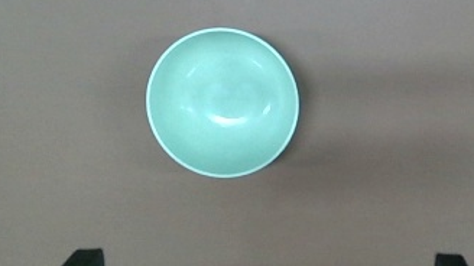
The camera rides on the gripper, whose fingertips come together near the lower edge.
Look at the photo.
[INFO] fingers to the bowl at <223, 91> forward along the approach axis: 38 cm.
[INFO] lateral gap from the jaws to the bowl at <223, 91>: Left: 7 cm.
